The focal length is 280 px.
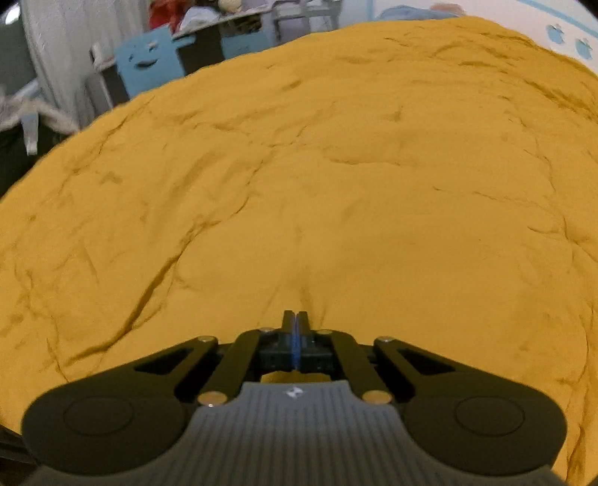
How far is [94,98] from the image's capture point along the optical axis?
4.889 feet

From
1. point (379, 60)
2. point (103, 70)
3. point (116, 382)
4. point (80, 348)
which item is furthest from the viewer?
point (103, 70)

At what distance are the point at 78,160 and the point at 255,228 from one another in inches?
15.66

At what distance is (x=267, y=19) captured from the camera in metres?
1.17

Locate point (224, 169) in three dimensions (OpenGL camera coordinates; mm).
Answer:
(-77, 88, -283)

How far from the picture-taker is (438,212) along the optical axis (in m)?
0.21

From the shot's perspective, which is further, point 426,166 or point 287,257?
point 426,166

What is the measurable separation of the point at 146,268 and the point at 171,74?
1.60 m

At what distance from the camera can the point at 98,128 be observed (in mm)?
395

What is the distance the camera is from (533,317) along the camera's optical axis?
136mm

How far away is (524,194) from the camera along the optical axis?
218mm

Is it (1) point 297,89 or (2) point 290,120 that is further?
(1) point 297,89

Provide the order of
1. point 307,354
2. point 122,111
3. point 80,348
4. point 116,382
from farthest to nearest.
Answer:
point 122,111 → point 80,348 → point 307,354 → point 116,382

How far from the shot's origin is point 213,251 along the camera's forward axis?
0.21 meters

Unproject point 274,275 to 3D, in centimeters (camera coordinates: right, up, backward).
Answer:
(-1.6, -1.6, -19.0)

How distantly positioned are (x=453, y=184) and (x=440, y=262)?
0.341 feet

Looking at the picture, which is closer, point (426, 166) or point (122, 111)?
point (426, 166)

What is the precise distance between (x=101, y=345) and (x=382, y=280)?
0.21m

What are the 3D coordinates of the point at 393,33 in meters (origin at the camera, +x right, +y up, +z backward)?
(0.304, 0.690, -0.649)

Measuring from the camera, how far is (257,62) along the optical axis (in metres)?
0.51

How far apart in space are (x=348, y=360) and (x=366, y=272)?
4.35 inches

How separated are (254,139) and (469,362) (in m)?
0.32

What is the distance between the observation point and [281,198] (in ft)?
0.80
